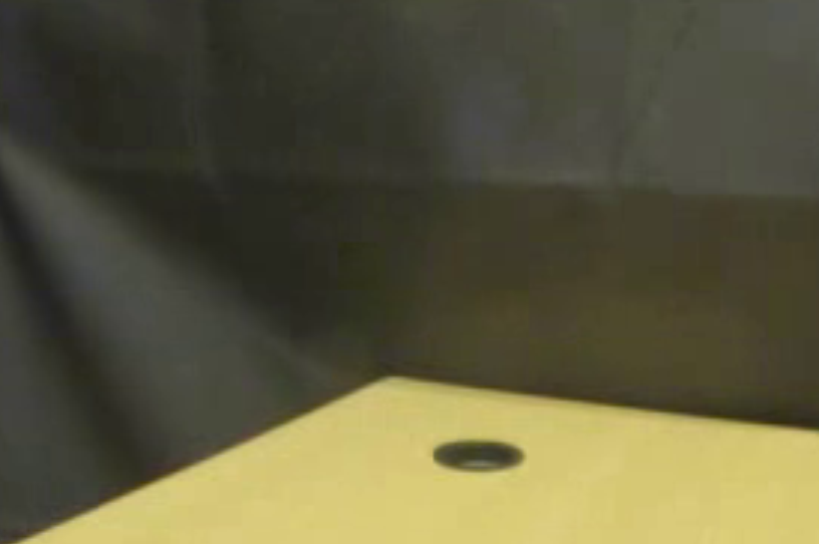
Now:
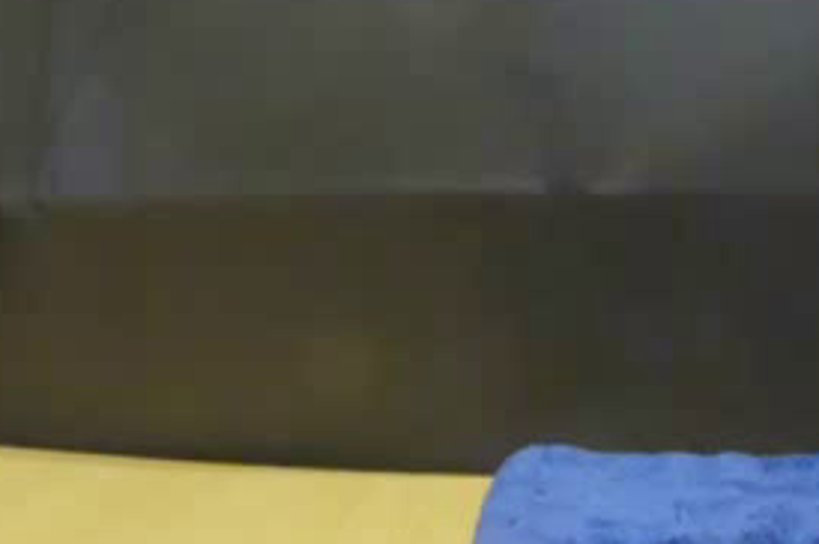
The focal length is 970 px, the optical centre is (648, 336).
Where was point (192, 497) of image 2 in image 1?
[741, 450]
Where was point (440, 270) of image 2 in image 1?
out of view
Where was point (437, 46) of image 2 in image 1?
out of view
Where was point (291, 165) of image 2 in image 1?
out of view
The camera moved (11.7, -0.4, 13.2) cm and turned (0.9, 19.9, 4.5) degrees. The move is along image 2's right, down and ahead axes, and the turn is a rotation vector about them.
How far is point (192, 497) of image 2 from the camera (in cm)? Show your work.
In image 1: (741, 450)
Lens distortion: too large to triangulate
Depth ≈ 55.0 cm
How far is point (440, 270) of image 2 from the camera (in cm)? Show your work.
In image 1: out of view, so can't triangulate
Depth ≈ 58.8 cm
